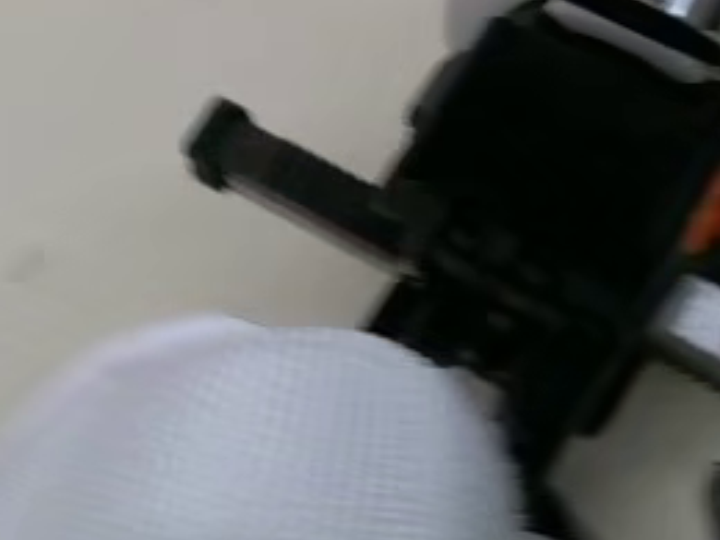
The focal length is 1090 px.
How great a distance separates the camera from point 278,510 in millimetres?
72

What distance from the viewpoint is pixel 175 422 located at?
0.257 feet

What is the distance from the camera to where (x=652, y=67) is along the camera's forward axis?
0.136 metres

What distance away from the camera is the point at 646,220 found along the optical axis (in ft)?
0.421

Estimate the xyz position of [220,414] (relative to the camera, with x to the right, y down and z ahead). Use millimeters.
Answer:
(-10, 10, 78)

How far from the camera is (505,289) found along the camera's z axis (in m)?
0.134

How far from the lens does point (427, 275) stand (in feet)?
0.465

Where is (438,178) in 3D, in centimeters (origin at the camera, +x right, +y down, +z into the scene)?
(1.0, -1.1, 13.5)

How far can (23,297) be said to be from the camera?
25.0 cm

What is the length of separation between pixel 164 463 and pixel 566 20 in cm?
8.8

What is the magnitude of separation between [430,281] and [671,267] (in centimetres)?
3.1

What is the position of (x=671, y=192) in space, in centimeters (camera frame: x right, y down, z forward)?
(3.7, -0.9, 12.9)

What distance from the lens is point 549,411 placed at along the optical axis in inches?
5.45

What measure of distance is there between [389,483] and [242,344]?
0.055ft

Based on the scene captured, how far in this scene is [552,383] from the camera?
0.138m
